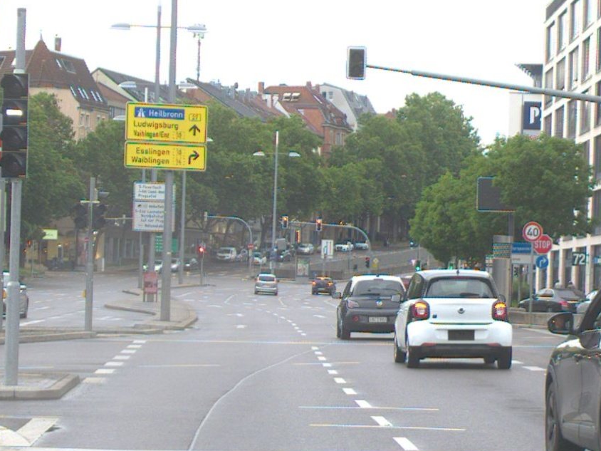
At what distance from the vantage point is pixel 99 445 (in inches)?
790

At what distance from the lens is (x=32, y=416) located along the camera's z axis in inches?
935

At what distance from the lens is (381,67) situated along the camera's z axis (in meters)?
54.5

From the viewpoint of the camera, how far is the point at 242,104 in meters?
76.5

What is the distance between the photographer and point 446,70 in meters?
54.8

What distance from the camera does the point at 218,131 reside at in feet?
250

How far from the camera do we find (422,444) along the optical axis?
2069cm

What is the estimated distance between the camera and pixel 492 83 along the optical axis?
54629 mm
